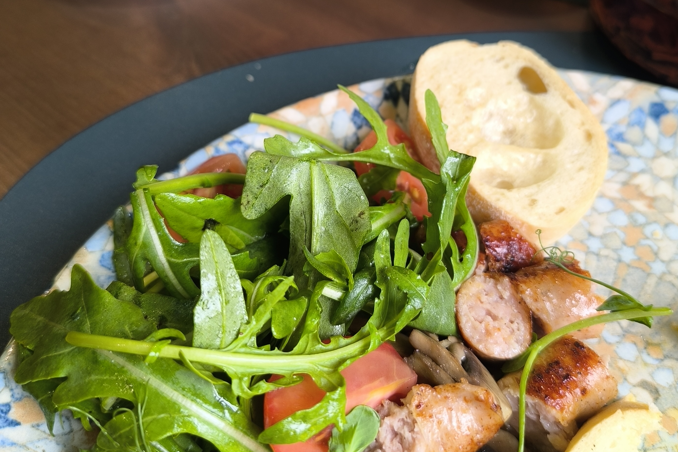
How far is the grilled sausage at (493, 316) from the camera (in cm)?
17.9
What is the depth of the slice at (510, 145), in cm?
21.9
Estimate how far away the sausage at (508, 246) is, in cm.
19.5
